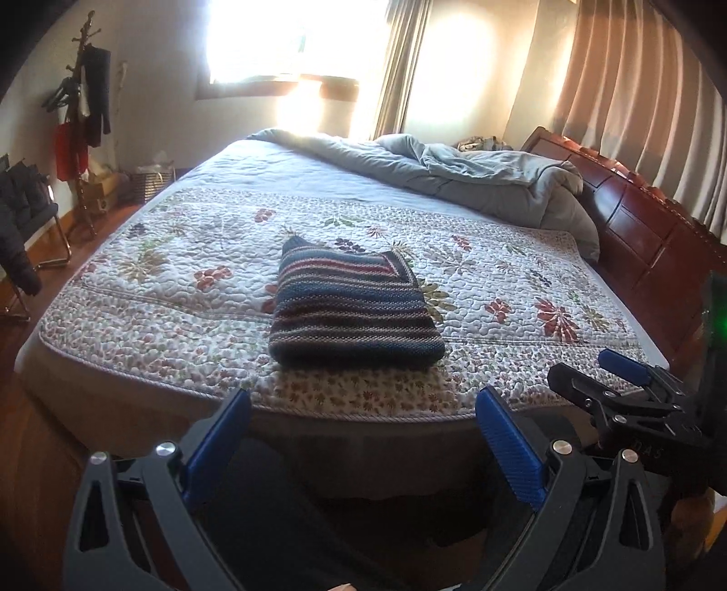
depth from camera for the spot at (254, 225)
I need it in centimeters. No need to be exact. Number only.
67
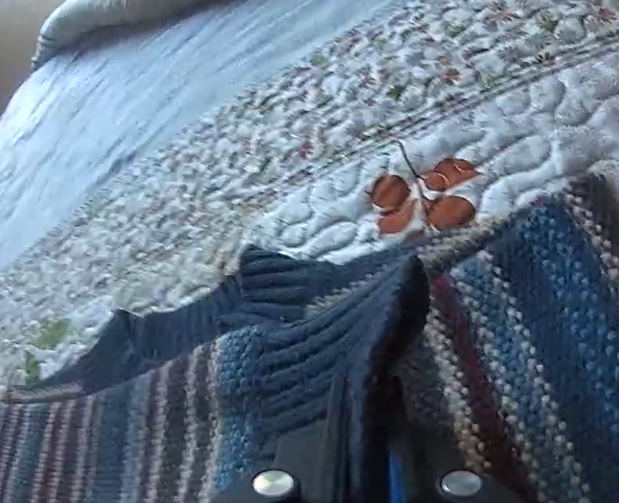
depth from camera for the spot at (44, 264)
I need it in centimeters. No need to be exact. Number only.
50
